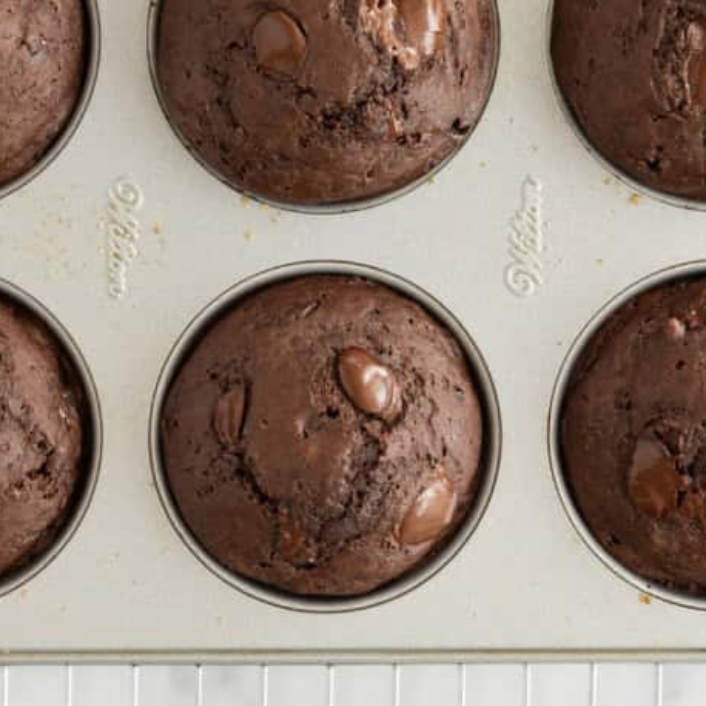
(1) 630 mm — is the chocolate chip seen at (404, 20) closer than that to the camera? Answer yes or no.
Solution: yes
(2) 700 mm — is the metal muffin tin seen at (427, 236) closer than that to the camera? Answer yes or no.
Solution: yes
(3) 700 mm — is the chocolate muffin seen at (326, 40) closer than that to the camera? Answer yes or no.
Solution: yes
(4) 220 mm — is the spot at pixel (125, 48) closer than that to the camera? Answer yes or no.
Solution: no
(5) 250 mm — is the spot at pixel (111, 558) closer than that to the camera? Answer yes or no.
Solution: no
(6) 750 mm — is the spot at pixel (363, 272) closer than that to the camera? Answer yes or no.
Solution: yes
